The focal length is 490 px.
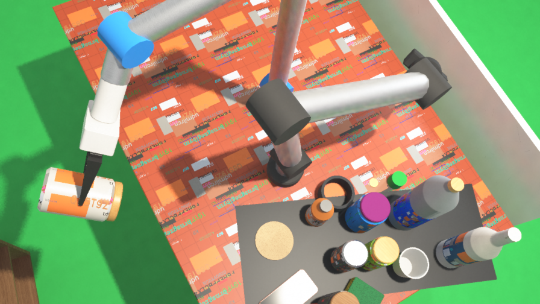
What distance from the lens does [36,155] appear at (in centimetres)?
210.6

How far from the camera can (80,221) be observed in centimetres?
203.7

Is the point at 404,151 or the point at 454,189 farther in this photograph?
the point at 404,151

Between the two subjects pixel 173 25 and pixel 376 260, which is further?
pixel 376 260

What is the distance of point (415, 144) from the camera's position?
1.427 m

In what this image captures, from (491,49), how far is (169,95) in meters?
1.925

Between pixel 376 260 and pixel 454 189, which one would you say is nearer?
pixel 454 189

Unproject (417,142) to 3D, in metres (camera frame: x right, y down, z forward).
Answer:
(0.432, -0.029, 1.431)

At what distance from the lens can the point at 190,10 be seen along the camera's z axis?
0.764 metres

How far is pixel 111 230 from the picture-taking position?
2.042 metres

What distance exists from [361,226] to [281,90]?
57.4 centimetres

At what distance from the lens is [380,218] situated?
1.190m

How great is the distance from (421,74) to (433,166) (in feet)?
1.519

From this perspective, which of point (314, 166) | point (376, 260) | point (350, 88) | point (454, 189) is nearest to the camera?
point (350, 88)

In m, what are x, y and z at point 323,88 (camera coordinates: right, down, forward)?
(0.095, -0.113, 0.869)

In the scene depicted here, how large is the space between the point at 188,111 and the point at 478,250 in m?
0.824

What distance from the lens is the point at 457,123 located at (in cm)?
153.8

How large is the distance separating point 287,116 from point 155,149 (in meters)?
0.641

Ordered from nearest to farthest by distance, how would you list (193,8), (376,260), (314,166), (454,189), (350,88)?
(193,8)
(350,88)
(454,189)
(376,260)
(314,166)

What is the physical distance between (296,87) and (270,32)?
19.7cm

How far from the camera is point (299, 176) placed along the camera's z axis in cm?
131.4

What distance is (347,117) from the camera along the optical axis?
4.687ft

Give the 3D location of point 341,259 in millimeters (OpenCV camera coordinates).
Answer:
(172, 258, 1183)
